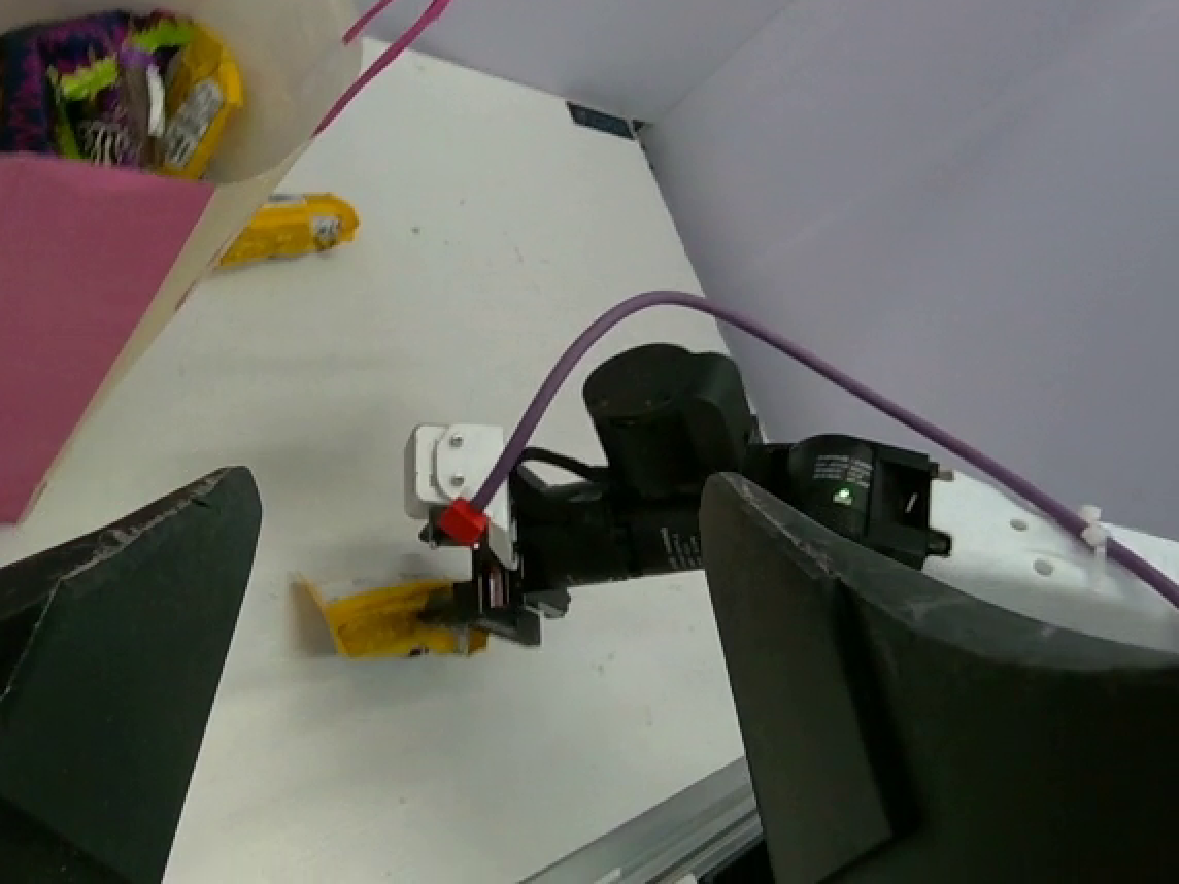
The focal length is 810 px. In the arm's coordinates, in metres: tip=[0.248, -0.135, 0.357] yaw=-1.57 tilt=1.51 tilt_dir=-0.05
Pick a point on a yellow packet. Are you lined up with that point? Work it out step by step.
Yellow packet: at (203, 102)
Where the gripper would land if lowered straight down: (51, 763)
Offset right in the picture ≈ -0.051 m (measured in the arm's xy plane; from this camera angle, the point appears right of the landing spot)
Offset up in the picture ≈ 0.248 m
Picture right, in the arm's axes = (cos(yaw), sin(yaw)) = (cos(-1.57), sin(-1.57)) = (0.001, -1.000)
Picture up, in the arm's axes = (-sin(yaw), cos(yaw)) = (1.000, 0.001)
Move = offset right × picture right + offset up × picture up = -0.051 × (0.001, -1.000) + 0.248 × (1.000, 0.001) = (0.248, 0.051) m
Goal = tip + move = (0.248, -0.135) + (0.248, 0.051) = (0.496, -0.084) m
Length of the move = √(0.248² + 0.051²) = 0.253 m
Lined up (within 0.02 m)? 0.253 ≥ 0.02, so no
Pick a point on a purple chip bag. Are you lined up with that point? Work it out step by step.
Purple chip bag: at (64, 77)
Where the gripper would land if lowered straight down: (51, 763)
Offset right in the picture ≈ -0.105 m
Offset up in the picture ≈ 0.237 m
Picture right, in the arm's axes = (cos(yaw), sin(yaw)) = (cos(-1.57), sin(-1.57)) = (0.001, -1.000)
Picture up, in the arm's axes = (-sin(yaw), cos(yaw)) = (1.000, 0.001)
Move = offset right × picture right + offset up × picture up = -0.105 × (0.001, -1.000) + 0.237 × (1.000, 0.001) = (0.237, 0.105) m
Goal = tip + move = (0.248, -0.135) + (0.237, 0.105) = (0.485, -0.030) m
Length of the move = √(0.237² + 0.105²) = 0.259 m
Lined up (within 0.02 m)? 0.259 ≥ 0.02, so no
